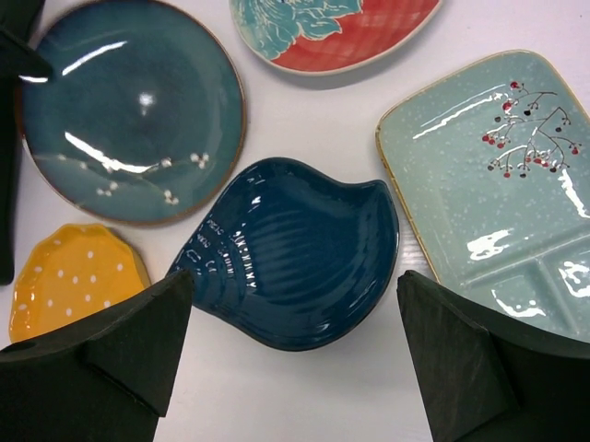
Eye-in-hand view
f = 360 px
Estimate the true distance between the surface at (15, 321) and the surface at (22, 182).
~17.7cm

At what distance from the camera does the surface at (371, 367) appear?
~29.2cm

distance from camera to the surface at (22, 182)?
~46.3cm

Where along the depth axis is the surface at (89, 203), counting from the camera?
~38.0cm

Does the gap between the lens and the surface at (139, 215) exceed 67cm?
no

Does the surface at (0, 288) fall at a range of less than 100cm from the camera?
yes

